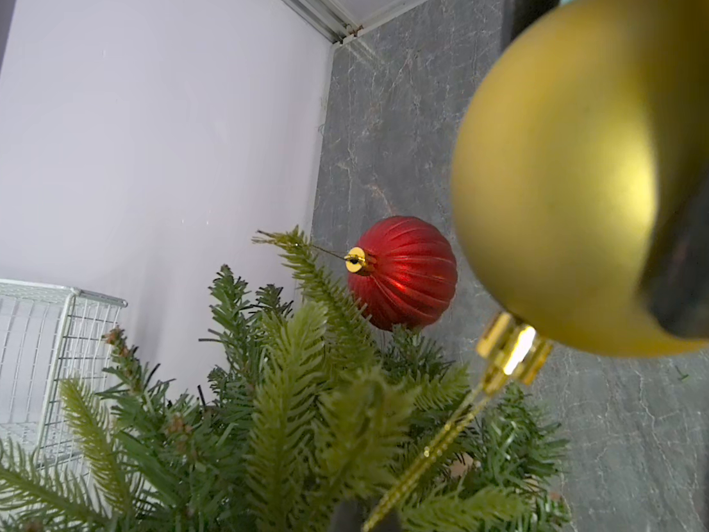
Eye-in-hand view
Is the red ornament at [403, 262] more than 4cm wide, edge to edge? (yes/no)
yes
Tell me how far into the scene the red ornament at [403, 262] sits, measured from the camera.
About 20.5cm.
